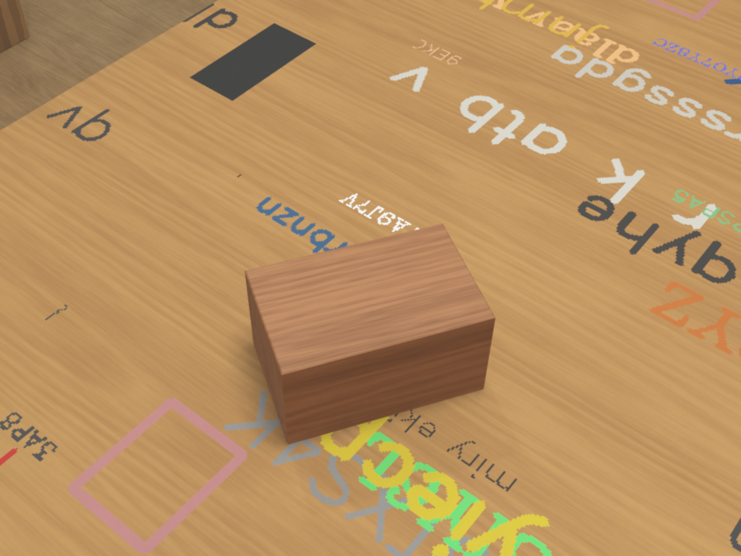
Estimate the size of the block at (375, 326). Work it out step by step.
Real size ~ 5.6 cm
Edges: (259, 359), (483, 296)
Size in the image = sqrt((483 - 259)**2 + (359 - 296)**2) = 233 px
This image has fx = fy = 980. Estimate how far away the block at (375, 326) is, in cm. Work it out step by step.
Depth = focal length * real size / size in the image = 980 * 5.6 / 233 = 23.6 cm
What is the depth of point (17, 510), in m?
0.22
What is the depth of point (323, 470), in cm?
22.9
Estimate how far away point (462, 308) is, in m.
0.23
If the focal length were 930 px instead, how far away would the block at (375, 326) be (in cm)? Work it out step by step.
Depth = focal length * real size / size in the image = 930 * 5.6 / 233 = 22.4 cm
